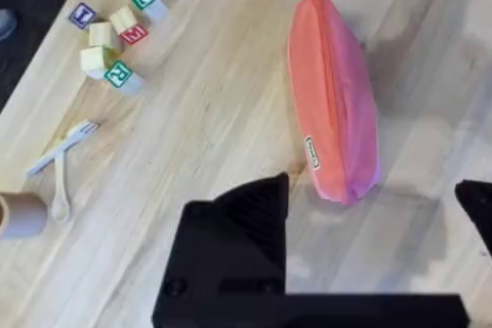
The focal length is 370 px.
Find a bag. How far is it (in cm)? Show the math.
Location: (327, 68)
Edge pixels: (296, 106), (370, 89)
Span in pixels = sqrt((370 - 296)**2 + (106 - 89)**2) = 76 px
Real span ~ 8.1 cm
Distance = focal length * real span / span in pixels = 370 * 8.1 / 76 = 39.4 cm
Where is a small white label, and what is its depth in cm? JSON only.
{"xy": [314, 157], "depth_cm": 39.6}
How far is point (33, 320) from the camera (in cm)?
46.6
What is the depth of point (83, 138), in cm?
49.2
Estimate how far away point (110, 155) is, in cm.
48.7
